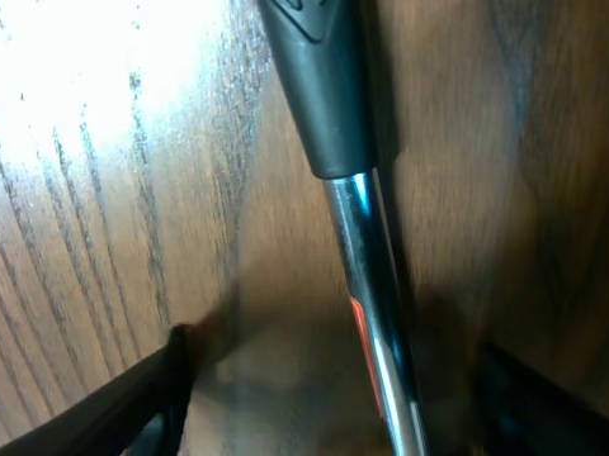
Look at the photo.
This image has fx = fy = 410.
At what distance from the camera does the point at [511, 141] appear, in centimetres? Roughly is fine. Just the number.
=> 7
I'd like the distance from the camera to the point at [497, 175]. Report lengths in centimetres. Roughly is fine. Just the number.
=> 8
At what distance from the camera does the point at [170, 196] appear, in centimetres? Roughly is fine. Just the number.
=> 8
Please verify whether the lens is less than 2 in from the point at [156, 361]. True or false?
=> False
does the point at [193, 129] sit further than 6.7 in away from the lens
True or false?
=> False
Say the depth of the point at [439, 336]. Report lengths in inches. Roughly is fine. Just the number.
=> 4
